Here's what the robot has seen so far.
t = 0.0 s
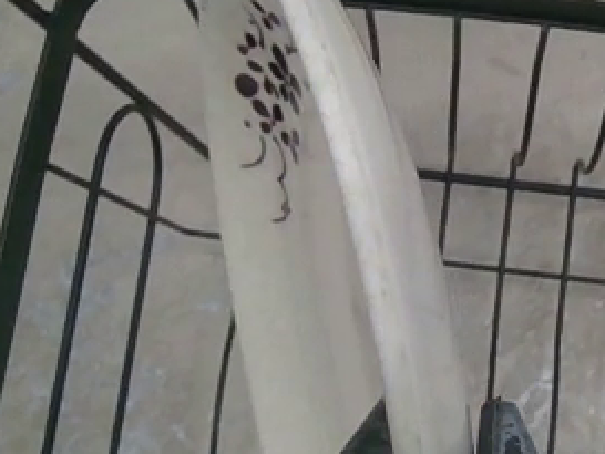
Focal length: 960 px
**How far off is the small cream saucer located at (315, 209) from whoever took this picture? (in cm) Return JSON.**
{"estimate_cm": 18.1}

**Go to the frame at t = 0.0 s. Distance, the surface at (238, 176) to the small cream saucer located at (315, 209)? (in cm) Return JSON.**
{"estimate_cm": 2.8}

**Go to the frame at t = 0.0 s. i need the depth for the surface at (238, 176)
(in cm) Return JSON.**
{"estimate_cm": 20.4}

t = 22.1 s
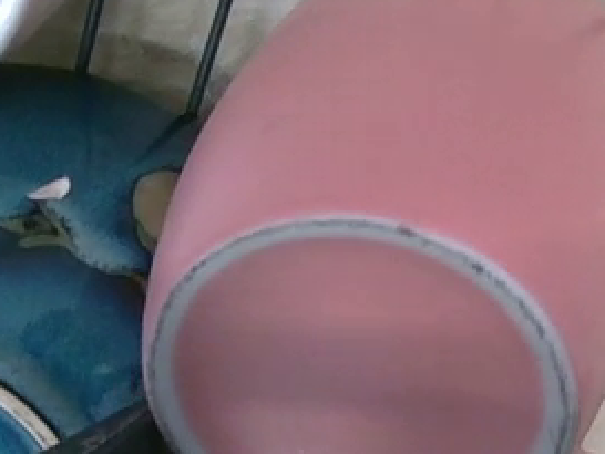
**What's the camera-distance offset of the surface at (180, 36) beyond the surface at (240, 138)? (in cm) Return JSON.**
{"estimate_cm": 11.6}

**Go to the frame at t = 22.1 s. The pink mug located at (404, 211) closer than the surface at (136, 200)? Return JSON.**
{"estimate": true}

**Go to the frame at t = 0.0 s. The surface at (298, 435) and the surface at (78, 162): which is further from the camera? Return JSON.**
{"estimate": "surface at (78, 162)"}

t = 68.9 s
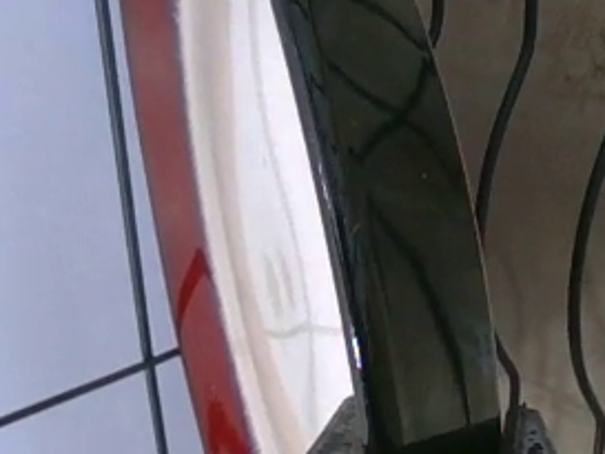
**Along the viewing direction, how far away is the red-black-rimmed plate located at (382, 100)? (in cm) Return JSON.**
{"estimate_cm": 11.6}

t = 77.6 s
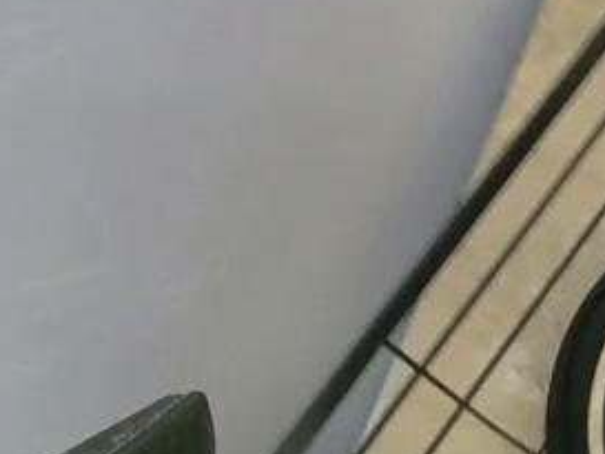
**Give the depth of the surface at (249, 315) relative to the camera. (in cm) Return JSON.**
{"estimate_cm": 39.9}

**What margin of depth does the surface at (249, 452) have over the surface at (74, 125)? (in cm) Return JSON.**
{"estimate_cm": 11.4}

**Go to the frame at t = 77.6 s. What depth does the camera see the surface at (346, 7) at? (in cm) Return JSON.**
{"estimate_cm": 40.2}

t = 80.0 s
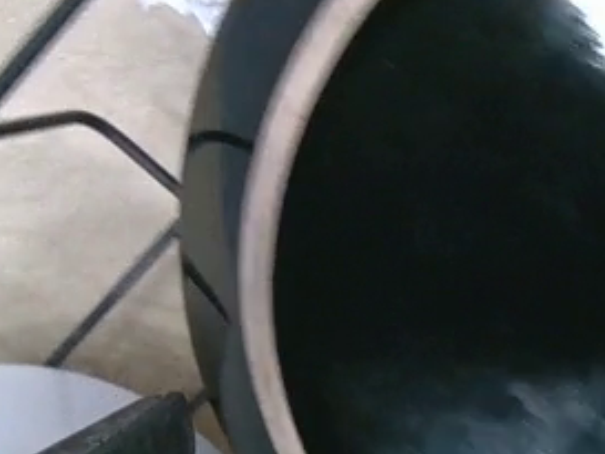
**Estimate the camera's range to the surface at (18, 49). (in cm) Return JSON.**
{"estimate_cm": 21.3}

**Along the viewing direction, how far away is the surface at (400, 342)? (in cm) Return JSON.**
{"estimate_cm": 16.4}

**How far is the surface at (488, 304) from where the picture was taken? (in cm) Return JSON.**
{"estimate_cm": 16.0}

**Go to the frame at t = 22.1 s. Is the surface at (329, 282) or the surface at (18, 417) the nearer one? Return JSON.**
{"estimate": "surface at (329, 282)"}

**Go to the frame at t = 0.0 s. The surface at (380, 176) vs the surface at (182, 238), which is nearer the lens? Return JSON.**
{"estimate": "surface at (380, 176)"}

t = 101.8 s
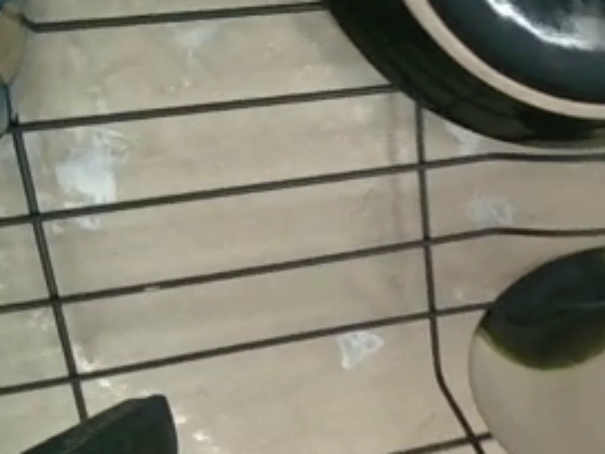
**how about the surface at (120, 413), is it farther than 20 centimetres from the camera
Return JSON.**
{"estimate": false}

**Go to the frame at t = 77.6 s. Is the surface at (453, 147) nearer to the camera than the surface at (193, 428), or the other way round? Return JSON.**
{"estimate": "surface at (193, 428)"}

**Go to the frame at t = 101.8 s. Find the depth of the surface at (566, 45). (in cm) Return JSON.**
{"estimate_cm": 27.3}

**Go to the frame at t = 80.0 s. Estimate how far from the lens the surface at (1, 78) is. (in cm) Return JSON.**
{"estimate_cm": 21.6}

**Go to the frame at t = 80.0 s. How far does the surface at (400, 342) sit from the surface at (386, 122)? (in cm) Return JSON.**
{"estimate_cm": 3.8}

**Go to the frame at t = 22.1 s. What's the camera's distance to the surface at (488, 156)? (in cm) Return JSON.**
{"estimate_cm": 12.1}

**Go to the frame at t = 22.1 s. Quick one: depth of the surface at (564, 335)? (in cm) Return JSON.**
{"estimate_cm": 11.5}

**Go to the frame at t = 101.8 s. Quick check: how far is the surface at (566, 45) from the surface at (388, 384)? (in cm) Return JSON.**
{"estimate_cm": 15.0}

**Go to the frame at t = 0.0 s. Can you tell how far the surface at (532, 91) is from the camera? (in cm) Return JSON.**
{"estimate_cm": 40.0}

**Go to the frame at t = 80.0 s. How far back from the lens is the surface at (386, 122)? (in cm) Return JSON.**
{"estimate_cm": 15.5}

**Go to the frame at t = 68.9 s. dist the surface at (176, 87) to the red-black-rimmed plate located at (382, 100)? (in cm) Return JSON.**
{"estimate_cm": 14.2}

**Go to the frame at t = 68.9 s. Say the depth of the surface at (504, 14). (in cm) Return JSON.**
{"estimate_cm": 22.1}

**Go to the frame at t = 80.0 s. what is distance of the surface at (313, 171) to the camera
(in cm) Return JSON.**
{"estimate_cm": 15.9}

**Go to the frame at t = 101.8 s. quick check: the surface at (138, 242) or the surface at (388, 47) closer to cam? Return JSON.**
{"estimate": "surface at (388, 47)"}

